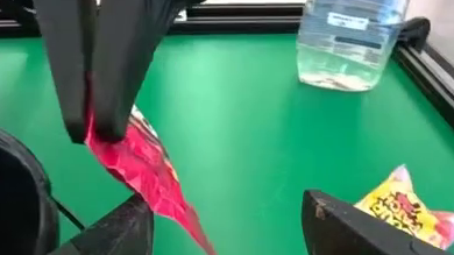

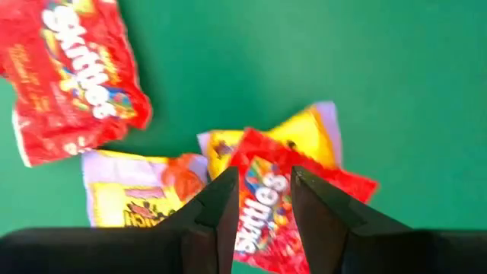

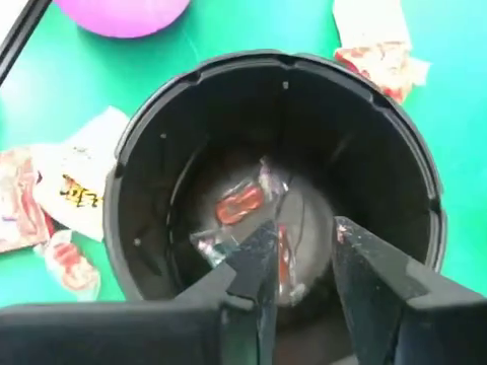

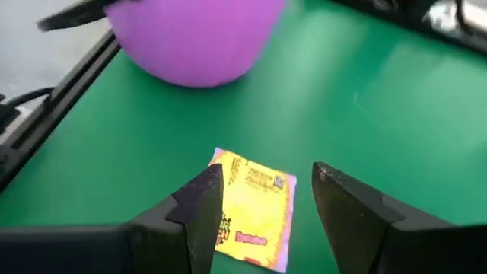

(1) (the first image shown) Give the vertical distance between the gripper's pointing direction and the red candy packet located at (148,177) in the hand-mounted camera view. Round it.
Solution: 1 centimeter up.
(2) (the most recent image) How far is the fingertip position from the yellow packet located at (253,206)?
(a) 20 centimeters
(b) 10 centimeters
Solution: b
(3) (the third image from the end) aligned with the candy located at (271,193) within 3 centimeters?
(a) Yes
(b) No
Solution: a
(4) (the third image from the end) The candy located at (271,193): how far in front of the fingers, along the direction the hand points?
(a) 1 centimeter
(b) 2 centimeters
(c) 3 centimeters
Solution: a
